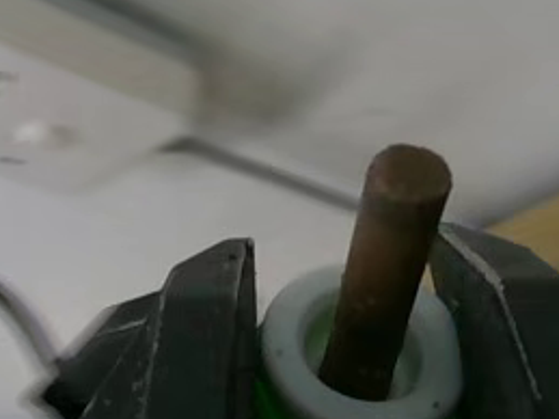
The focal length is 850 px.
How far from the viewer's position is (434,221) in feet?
0.235

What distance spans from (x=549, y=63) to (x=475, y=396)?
0.819 ft

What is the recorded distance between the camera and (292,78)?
312mm

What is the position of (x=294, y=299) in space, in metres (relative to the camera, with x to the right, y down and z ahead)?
(0.002, 0.009, 0.088)

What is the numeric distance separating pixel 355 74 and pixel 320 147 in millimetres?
51

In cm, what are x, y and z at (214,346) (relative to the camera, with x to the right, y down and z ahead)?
(-0.6, 1.2, 7.3)

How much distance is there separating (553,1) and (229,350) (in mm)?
238

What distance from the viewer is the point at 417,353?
3.34 inches

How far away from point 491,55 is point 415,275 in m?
0.243

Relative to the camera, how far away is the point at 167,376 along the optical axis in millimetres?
70

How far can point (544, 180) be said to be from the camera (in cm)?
38.2

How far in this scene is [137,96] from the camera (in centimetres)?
27.3

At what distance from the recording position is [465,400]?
0.274ft

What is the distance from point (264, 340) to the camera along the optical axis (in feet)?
0.278

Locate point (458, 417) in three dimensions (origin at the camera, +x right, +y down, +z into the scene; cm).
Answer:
(1.8, 2.1, 8.5)

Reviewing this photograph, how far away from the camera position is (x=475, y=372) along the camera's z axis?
0.267 feet
